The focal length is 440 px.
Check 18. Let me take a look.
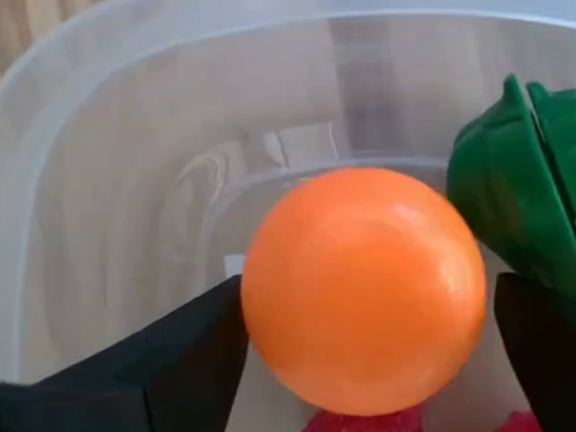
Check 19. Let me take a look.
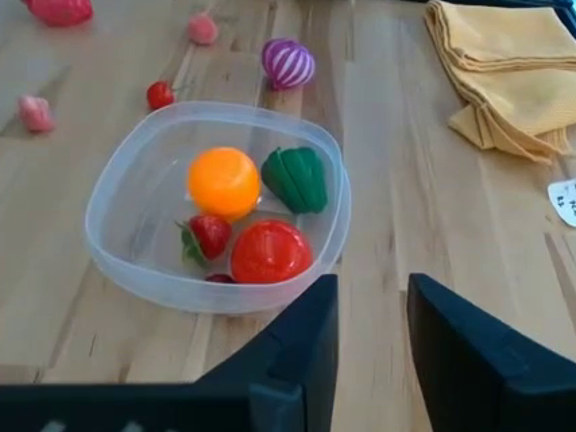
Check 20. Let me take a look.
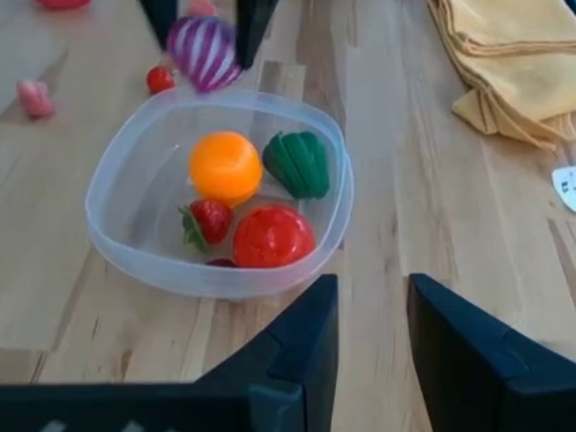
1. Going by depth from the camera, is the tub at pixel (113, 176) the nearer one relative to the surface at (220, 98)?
yes
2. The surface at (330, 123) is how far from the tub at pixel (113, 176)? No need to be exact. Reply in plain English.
That's roughly 7 inches.
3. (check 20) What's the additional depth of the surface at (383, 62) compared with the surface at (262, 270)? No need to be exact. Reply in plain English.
8 inches farther.
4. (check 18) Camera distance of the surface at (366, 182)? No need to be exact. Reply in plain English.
I'd say 3 inches.
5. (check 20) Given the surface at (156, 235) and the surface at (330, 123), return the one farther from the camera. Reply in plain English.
The surface at (330, 123) is the more distant one.
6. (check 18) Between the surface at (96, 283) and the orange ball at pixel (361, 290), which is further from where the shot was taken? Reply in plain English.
The surface at (96, 283) is the more distant one.
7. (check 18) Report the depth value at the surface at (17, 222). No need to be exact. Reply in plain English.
5 inches from the camera.
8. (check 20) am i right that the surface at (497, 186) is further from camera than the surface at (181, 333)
yes
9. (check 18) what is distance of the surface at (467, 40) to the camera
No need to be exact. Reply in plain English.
I'd say 5 inches.
